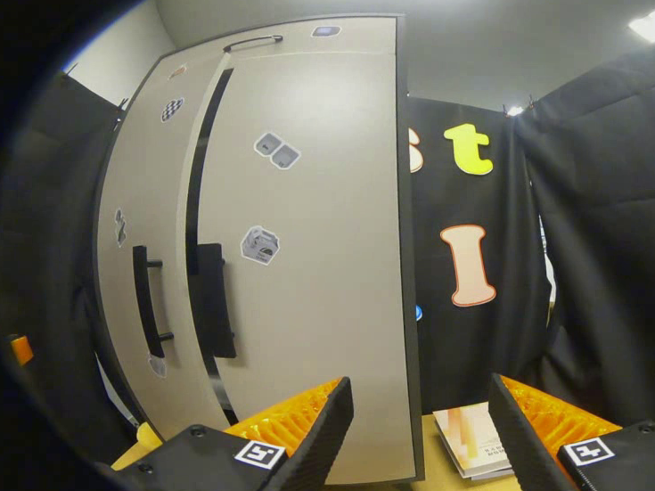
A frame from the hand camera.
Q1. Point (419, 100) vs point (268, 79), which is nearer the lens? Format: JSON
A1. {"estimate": "point (268, 79)"}

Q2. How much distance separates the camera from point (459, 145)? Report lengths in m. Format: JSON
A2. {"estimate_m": 0.934}

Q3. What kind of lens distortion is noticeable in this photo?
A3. Wide-angle fisheye curvature

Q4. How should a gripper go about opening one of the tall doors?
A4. Grip its handle and pull gently

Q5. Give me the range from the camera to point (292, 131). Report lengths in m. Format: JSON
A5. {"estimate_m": 0.332}

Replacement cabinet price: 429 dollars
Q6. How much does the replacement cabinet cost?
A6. The replacement cabinet costs 429 dollars.

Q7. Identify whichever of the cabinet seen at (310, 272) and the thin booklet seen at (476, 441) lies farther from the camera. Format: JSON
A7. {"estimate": "thin booklet"}

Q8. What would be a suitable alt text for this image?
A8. A robot gripper with orange finger pads faces a tall, pale cabinet with dark handles, in front of black curtains.

